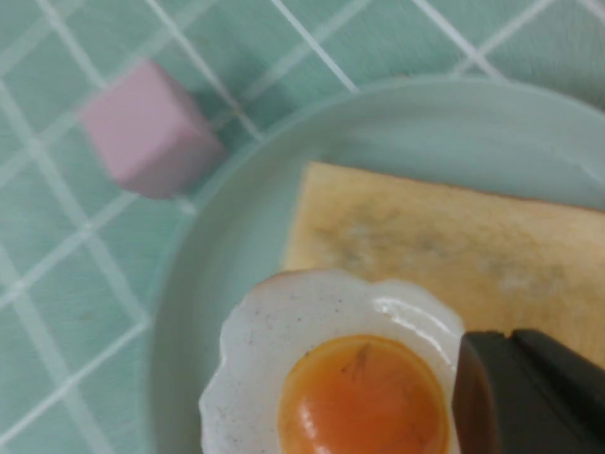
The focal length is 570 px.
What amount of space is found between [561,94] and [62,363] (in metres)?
0.213

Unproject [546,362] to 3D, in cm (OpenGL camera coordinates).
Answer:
(4.0, -2.3, -9.7)

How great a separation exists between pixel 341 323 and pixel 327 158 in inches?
3.86

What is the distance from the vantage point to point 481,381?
0.094 metres

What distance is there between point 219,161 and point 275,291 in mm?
109

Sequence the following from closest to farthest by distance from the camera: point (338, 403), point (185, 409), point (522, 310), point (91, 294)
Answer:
1. point (338, 403)
2. point (522, 310)
3. point (185, 409)
4. point (91, 294)

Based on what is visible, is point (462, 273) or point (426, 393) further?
point (462, 273)

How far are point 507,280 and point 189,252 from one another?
10.7cm

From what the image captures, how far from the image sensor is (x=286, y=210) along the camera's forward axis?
210 millimetres

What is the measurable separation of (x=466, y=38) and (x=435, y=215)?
0.247 feet

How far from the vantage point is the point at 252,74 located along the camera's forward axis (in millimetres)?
235

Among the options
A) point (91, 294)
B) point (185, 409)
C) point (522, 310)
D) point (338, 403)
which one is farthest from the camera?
point (91, 294)

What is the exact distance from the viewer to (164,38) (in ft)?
0.817

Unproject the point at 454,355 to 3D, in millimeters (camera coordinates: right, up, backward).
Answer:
(31, -27, -120)

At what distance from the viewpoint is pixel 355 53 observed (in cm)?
22.6

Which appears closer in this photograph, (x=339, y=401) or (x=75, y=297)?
(x=339, y=401)

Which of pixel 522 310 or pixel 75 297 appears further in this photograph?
pixel 75 297

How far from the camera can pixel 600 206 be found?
0.186m

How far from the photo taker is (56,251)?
0.783 ft

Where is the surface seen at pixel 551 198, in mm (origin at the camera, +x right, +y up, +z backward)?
(81, 9, -191)

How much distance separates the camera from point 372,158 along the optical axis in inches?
8.14

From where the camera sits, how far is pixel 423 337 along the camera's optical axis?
0.122 metres
